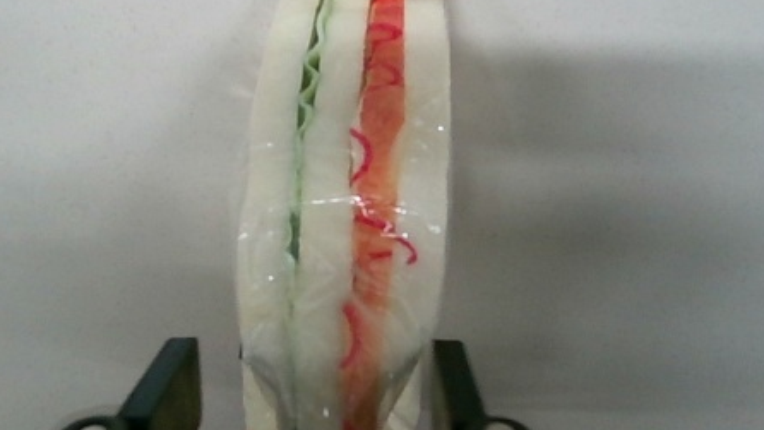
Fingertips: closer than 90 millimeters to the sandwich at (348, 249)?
Yes
